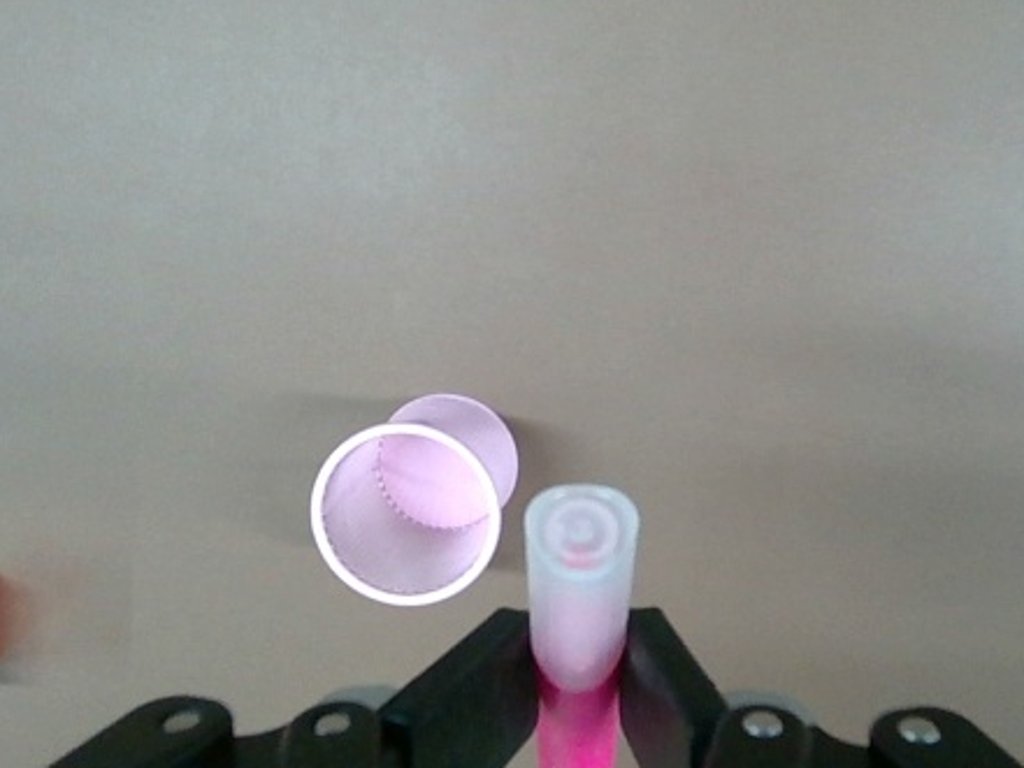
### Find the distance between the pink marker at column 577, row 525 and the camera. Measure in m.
about 0.124 meters

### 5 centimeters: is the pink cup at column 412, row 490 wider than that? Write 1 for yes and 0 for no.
1

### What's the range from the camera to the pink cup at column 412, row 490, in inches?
about 20.5 inches

